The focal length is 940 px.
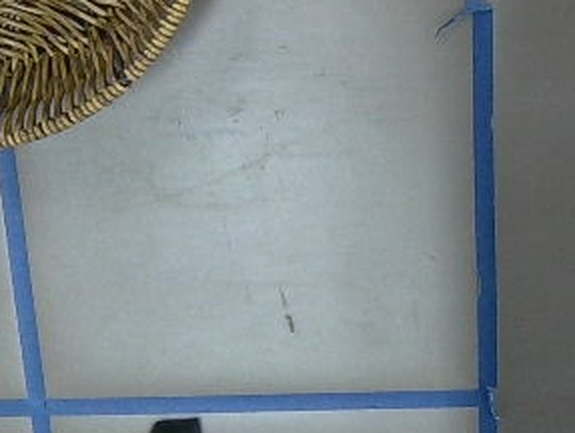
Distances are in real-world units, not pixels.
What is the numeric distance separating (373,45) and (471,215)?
0.098m

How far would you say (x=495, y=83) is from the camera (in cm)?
43.7

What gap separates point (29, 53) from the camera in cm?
45.8

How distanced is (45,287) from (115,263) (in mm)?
40

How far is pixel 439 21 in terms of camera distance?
43.1cm

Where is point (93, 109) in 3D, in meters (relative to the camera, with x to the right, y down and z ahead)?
(-0.085, -0.048, 0.424)

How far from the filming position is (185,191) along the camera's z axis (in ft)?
1.567

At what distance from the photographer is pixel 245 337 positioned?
49.9cm

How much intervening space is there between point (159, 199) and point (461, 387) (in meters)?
0.184

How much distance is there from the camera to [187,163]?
18.60 inches

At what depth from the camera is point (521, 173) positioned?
449 mm

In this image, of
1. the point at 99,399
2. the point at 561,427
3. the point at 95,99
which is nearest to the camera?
the point at 95,99

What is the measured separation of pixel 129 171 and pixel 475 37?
0.184 meters

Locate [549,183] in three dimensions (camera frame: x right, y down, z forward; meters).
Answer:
(0.128, -0.016, 0.449)

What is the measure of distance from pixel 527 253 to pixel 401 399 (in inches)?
4.09

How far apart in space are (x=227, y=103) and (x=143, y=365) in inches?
5.91

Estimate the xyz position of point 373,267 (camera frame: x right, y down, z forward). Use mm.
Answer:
(44, 26, 476)

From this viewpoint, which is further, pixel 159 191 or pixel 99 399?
pixel 99 399

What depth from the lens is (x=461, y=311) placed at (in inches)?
18.79

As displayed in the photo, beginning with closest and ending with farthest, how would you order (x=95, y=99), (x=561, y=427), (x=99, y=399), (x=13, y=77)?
(x=95, y=99) < (x=13, y=77) < (x=561, y=427) < (x=99, y=399)

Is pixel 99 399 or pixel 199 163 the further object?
pixel 99 399

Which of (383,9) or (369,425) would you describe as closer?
(383,9)

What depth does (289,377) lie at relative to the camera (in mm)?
503
